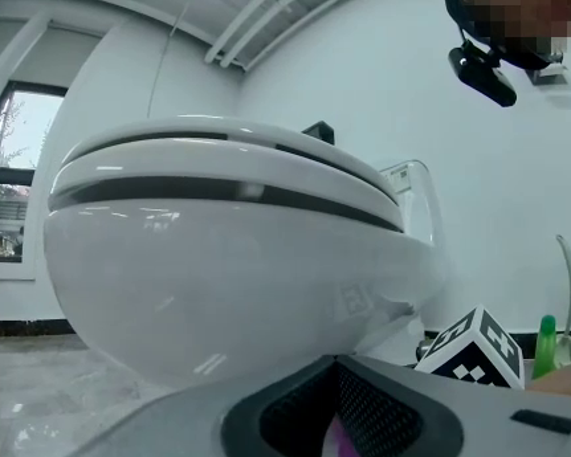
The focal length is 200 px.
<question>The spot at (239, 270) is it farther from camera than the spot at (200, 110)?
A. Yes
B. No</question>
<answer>B</answer>
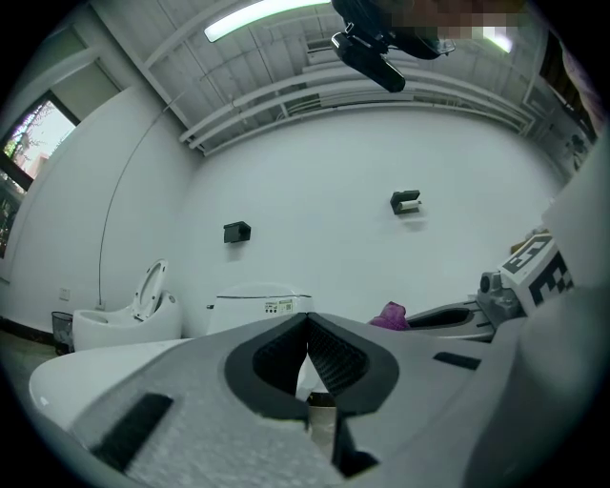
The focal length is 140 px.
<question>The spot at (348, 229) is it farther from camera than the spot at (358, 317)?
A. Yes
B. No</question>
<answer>A</answer>
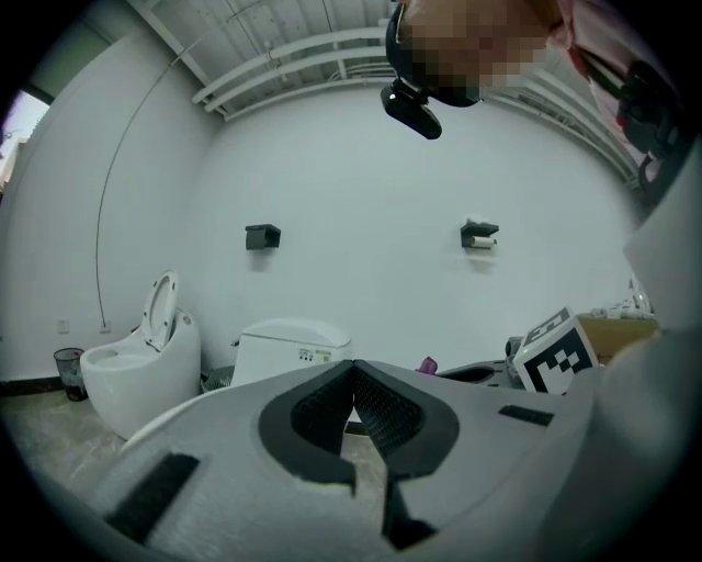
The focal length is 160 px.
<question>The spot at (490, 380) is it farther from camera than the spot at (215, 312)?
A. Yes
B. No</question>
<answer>B</answer>
